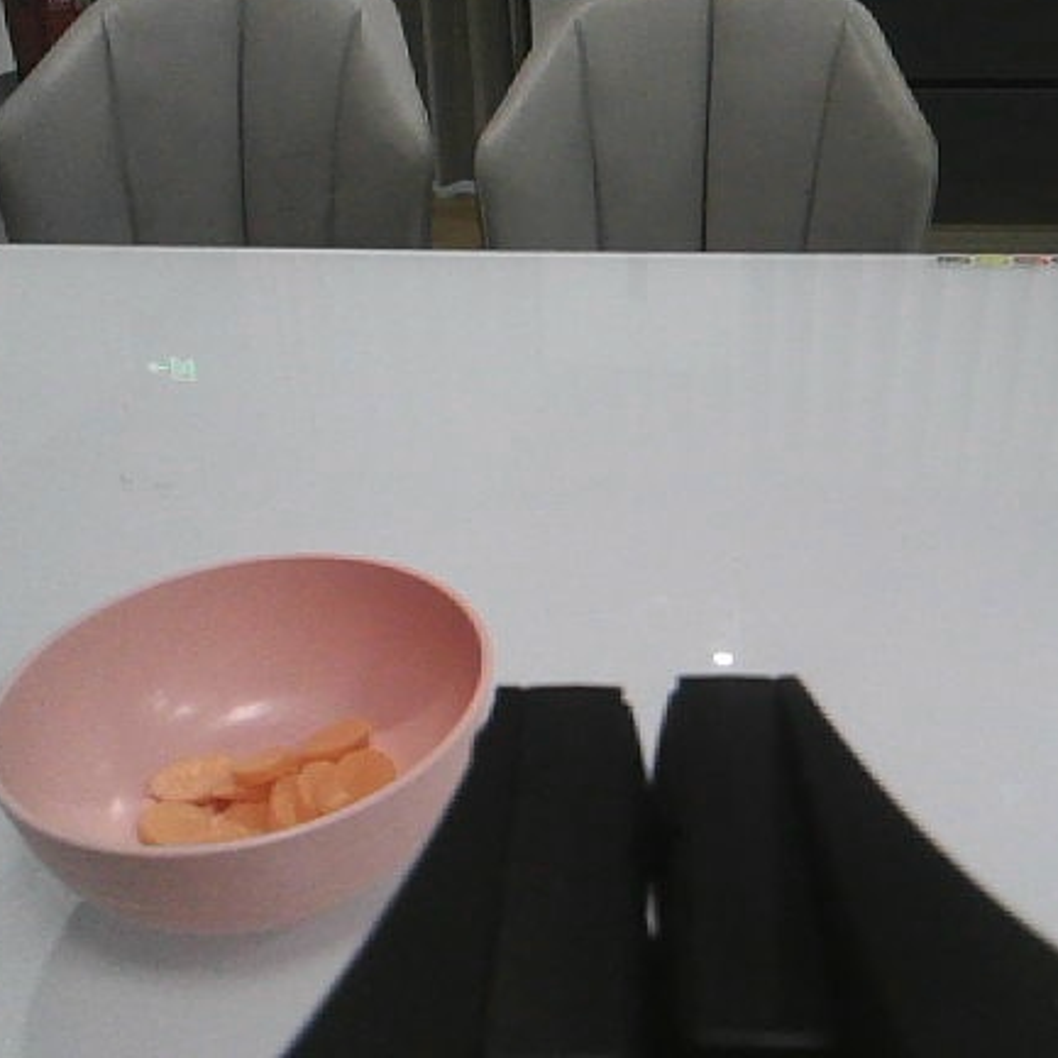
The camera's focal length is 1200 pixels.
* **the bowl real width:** 5.1 inches.
